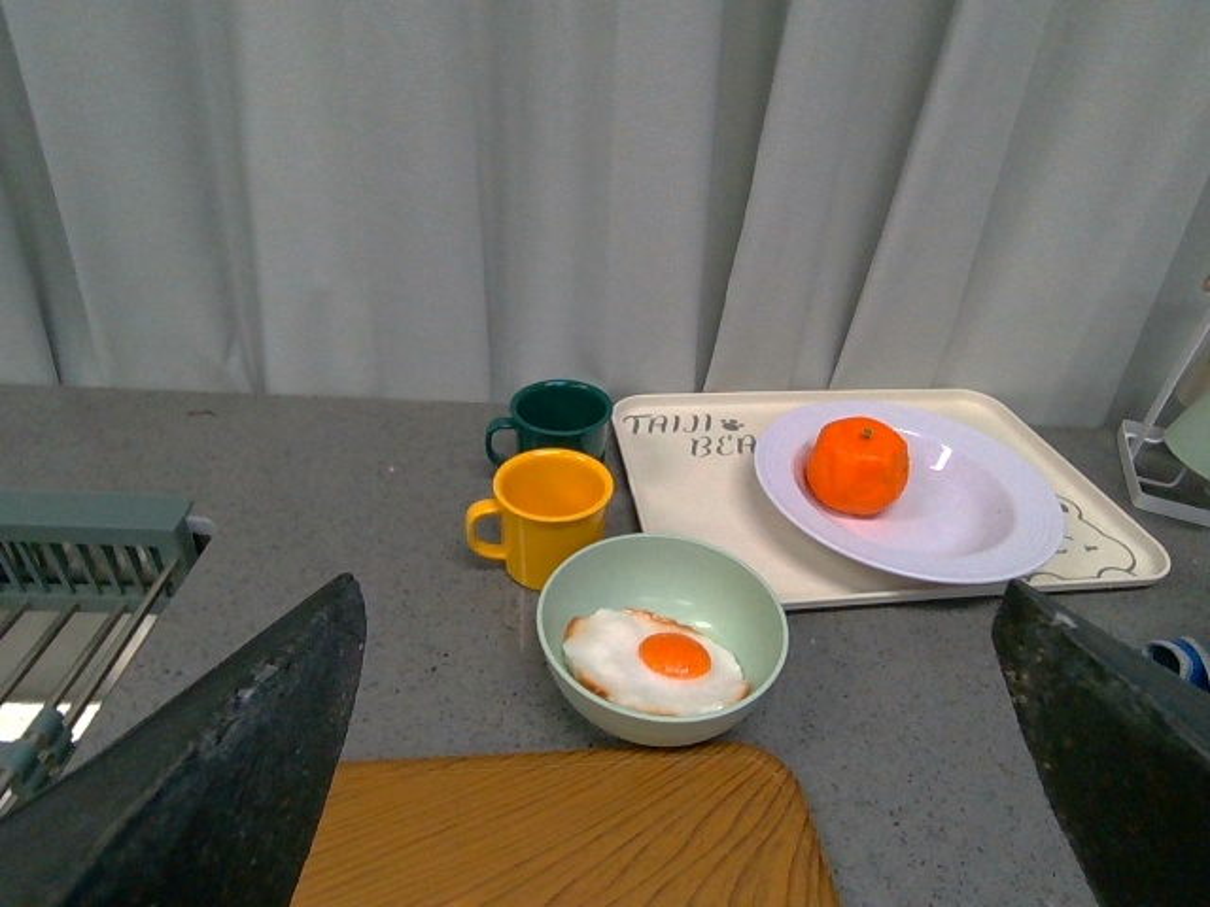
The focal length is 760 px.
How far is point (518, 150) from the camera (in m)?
0.583
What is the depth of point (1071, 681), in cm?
8.3
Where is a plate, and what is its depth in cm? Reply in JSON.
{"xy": [984, 531], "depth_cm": 56.6}
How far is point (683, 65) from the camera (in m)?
0.536
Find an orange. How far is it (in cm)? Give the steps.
Position in the image: (855, 467)
Edges: (812, 444), (902, 489)
Span in the image = √((902 - 812)² + (489 - 444)²) = 101 px
True span ≈ 7.1 cm
Depth = focal length × true span / span in the image = 760 × 7.1 / 101 = 53.4 cm
